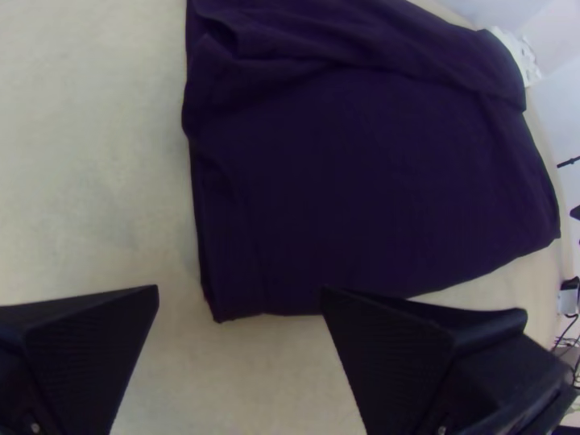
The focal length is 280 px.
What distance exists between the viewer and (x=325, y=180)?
0.563 ft

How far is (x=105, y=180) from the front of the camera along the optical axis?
12.6 centimetres

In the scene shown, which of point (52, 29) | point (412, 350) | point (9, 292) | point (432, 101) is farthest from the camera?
point (432, 101)

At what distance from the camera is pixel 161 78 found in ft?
0.49

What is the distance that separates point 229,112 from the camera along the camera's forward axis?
0.506ft

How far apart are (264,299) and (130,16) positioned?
231mm

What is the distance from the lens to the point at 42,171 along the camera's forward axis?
11.1 cm

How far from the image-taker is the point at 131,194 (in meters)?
0.13

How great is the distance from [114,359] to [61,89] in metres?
0.17

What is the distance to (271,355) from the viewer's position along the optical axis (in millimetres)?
142

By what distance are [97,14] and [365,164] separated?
0.24 metres

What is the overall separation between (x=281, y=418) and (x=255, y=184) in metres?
0.14

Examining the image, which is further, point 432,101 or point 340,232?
point 432,101

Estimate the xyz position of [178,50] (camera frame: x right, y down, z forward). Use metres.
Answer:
(-0.072, -0.119, 0.157)

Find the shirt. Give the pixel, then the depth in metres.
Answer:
[354,178], 0.181 metres

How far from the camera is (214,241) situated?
0.14 m

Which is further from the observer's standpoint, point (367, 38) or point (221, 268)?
point (367, 38)

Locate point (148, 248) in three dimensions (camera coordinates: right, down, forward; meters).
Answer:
(-0.072, 0.016, 0.129)
